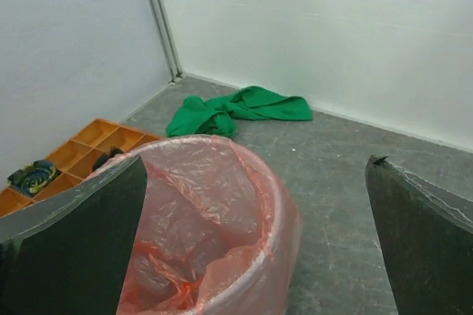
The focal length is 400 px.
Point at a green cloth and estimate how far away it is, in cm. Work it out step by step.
Pixel: (202, 116)
Edges: (171, 122), (305, 101)
Size in pixels = √((305 - 171)² + (122 - 101)²) = 136 px
Physical size ≈ 33.4 cm
Depth = focal length · physical size / size in pixels = 400 · 33.4 / 136 = 98.2 cm
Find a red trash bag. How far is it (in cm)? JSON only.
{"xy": [221, 224], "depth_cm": 51.2}
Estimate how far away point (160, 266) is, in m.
0.488
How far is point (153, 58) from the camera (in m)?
1.176
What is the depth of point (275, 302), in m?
0.377
